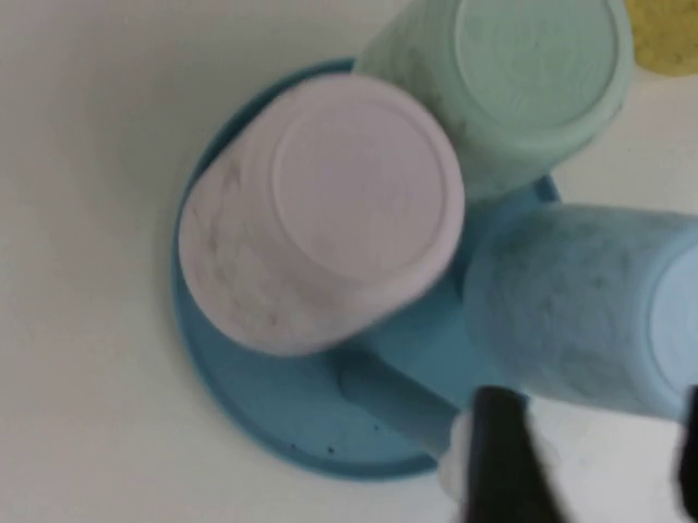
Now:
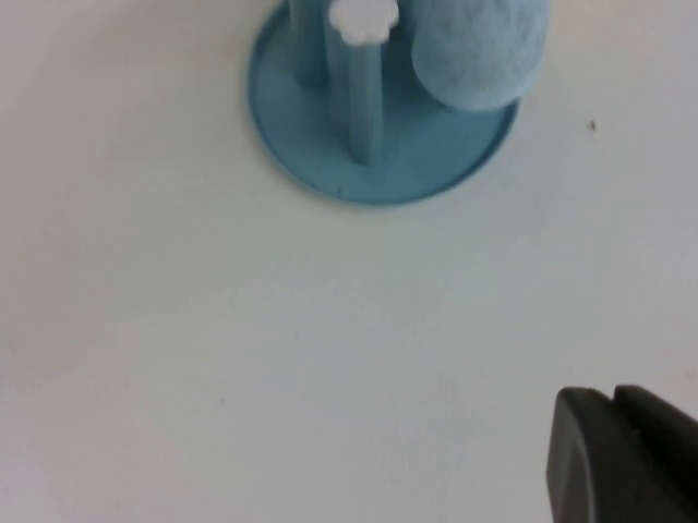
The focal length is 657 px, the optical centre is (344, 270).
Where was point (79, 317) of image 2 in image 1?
out of view
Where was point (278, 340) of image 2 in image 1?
out of view
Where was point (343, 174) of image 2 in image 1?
[325, 409]
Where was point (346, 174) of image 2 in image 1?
[330, 409]
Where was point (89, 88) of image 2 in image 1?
out of view
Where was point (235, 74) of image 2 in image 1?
[148, 241]
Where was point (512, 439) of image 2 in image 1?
out of view
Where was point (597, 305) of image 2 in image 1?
out of view
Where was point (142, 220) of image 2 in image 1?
[17, 506]
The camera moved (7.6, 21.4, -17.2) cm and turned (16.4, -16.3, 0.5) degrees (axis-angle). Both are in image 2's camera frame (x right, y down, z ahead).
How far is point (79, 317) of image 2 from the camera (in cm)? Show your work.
Match in image 1: out of view, so can't triangulate
Depth ≈ 42.2 cm
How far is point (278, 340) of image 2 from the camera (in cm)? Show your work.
Match in image 1: out of view, so can't triangulate
Depth ≈ 41.0 cm
